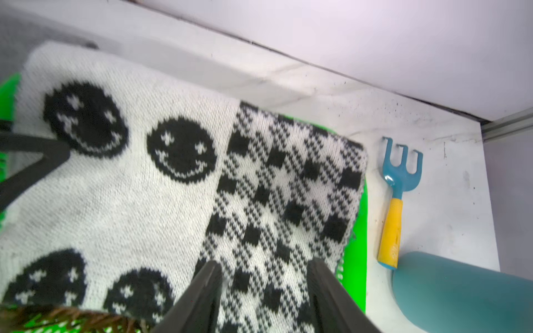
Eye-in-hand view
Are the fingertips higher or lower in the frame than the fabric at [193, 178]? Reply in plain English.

In the frame, the fingertips appear lower than the fabric at [193, 178].

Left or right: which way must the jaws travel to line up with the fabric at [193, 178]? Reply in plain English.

My answer: left.

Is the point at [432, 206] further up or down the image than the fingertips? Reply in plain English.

The point at [432, 206] is further up in the image.

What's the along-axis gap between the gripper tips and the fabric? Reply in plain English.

Still 10 centimeters.

